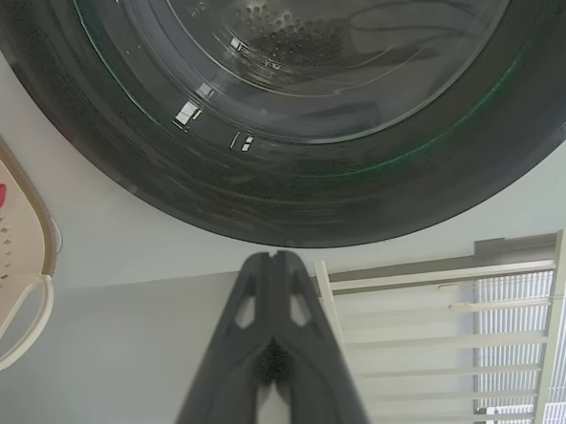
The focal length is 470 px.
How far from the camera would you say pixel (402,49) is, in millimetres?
The camera is 376 mm from pixel (402,49).
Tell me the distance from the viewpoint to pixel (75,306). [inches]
It's 28.7 in away.
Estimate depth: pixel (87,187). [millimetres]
464 mm or so.
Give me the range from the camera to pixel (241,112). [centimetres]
Pixel (241,112) sits about 41.8 cm away.
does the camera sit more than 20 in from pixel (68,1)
Nope
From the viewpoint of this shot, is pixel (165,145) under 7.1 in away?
Nope
